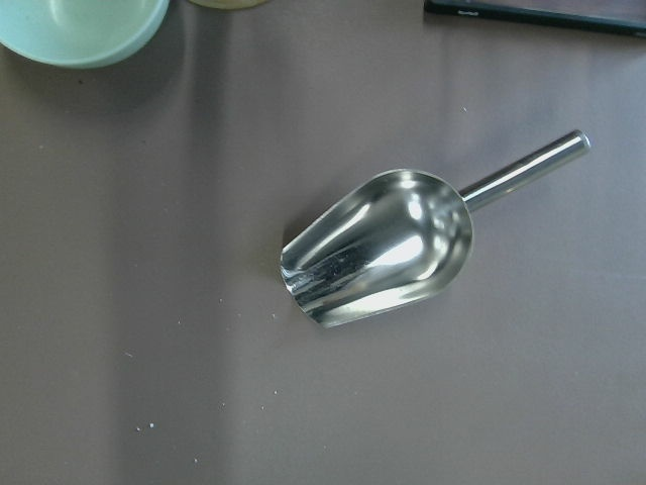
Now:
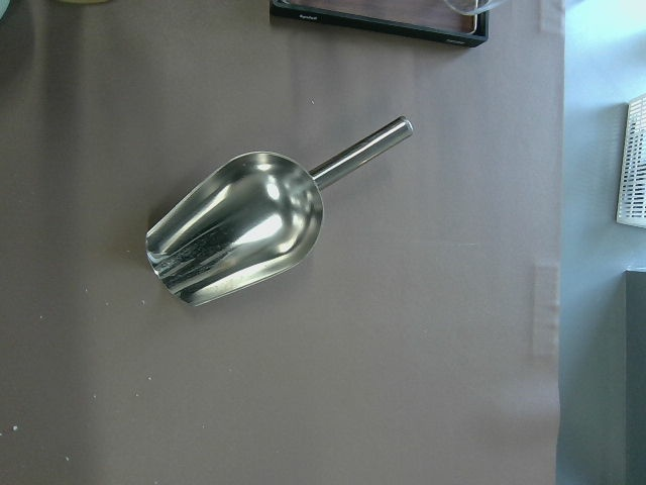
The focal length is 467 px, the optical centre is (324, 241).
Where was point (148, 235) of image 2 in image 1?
[285, 251]
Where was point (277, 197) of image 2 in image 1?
[419, 217]
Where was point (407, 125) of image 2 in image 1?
[583, 141]
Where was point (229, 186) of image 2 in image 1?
[369, 204]
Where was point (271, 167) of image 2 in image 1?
[415, 184]
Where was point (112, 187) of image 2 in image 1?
[251, 198]
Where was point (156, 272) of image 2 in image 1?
[289, 287]
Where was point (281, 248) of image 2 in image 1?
[419, 273]
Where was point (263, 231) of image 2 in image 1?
[402, 254]
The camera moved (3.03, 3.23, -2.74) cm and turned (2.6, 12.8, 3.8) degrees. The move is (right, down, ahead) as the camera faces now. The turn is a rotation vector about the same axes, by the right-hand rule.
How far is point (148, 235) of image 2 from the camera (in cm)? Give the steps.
In image 1: (285, 251)
Lens distortion: small
Corrected for the turn = (285, 251) rotated by (-2.6, -12.8, -3.8) degrees = (177, 280)
Disparity in y = 280 − 235 = 45 px
Pixels from centre = 280 − 241 = 39 px
Depth = (focal length × move down − pixels from centre × move ahead) ÷ disparity = (467 × 3.23 − 39 × (-2.74)) ÷ 45 = (1508.41 − (-106.86)) ÷ 45 = 1615.27 ÷ 45 = 35.9 cm
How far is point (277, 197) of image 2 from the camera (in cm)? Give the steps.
In image 1: (419, 217)
Lens distortion: small
Corrected for the turn = (419, 217) rotated by (-2.6, -12.8, -3.8) degrees = (312, 236)
Disparity in y = 236 − 197 = 39 px
Pixels from centre = 236 − 241 = -5 px
Depth = (focal length × move down − pixels from centre × move ahead) ÷ disparity = (467 × 3.23 − (-5) × (-2.74)) ÷ 39 = (1508.41 − 13.7) ÷ 39 = 1494.71 ÷ 39 = 38.3 cm
